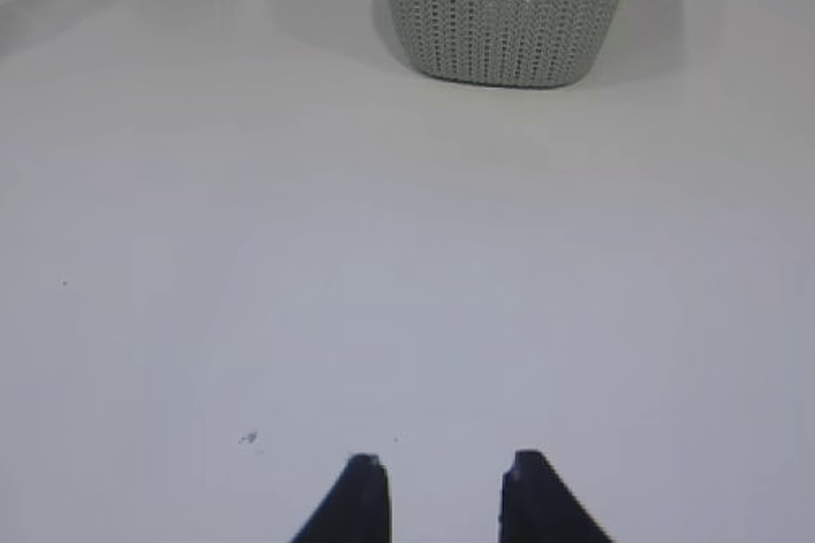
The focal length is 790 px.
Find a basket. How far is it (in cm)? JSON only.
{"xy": [475, 33], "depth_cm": 47.3}
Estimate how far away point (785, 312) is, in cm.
40.6
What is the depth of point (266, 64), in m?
0.523
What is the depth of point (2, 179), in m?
0.456
